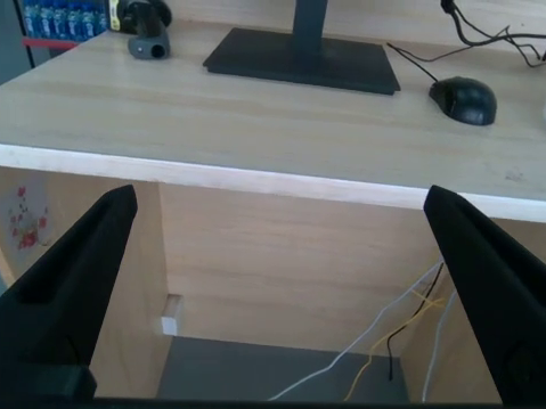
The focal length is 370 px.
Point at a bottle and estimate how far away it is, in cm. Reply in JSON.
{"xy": [59, 30], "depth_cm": 137.0}
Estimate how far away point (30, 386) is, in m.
0.061
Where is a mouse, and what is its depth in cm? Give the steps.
Pixel: (463, 96)
Edges: (429, 93), (496, 106)
Size in the image = √((496 - 429)² + (106 - 93)²) = 68 px
True size ≈ 6.9 cm
Depth = focal length · true size / size in the image = 370 · 6.9 / 68 = 37.5 cm
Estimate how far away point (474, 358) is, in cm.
77.8
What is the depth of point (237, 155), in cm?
28.1
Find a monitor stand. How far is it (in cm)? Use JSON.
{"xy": [298, 57], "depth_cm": 45.4}
